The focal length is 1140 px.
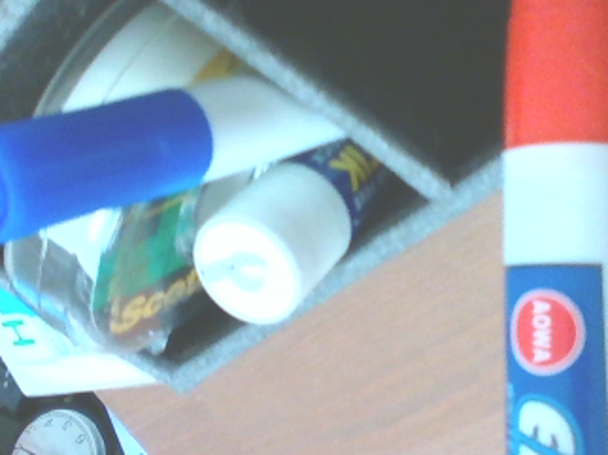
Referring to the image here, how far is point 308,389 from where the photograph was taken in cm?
30.7

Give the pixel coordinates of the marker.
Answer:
(571, 306)

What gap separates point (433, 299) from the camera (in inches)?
10.66

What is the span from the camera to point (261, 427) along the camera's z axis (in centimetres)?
32.4

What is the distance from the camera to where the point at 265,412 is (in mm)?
319

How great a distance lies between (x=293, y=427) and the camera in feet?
1.040

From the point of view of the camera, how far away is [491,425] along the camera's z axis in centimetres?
28.2

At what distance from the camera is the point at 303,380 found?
0.306 meters
